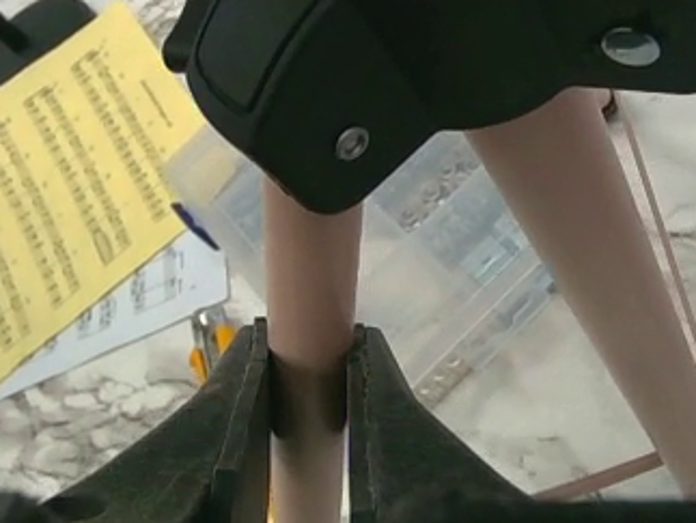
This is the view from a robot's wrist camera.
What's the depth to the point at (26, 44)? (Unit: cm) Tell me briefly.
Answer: About 64.1 cm.
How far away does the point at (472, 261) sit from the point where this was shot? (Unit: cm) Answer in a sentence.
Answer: It's roughly 34.8 cm from the lens.
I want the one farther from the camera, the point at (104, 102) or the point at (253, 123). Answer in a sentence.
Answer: The point at (104, 102) is the more distant one.
